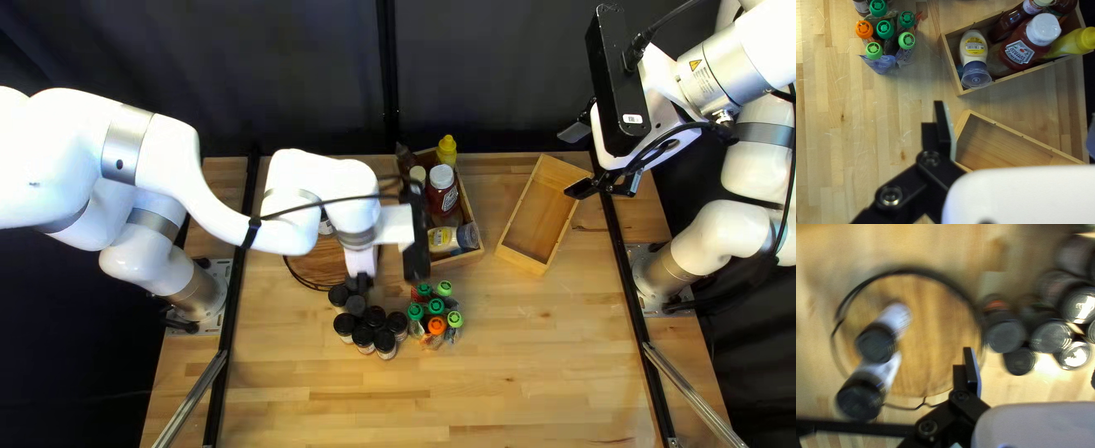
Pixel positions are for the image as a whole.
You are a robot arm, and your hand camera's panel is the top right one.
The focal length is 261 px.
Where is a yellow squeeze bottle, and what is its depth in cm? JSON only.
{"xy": [1076, 41], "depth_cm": 47.6}
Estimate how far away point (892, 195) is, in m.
0.094
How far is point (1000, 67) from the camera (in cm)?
59.6
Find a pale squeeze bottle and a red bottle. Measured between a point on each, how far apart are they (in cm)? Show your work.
Pale squeeze bottle: pixel (973, 49), depth ≈ 57.1 cm
Red bottle: pixel (1018, 52), depth ≈ 52.0 cm
Difference across the image ≈ 8.0 cm
Depth difference = 57.1 − 52.0 = 5.1 cm
Distance = √(difference across the image² + depth difference²) = √(8.0² + 5.1²) = 9.5 cm
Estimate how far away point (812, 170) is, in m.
0.626
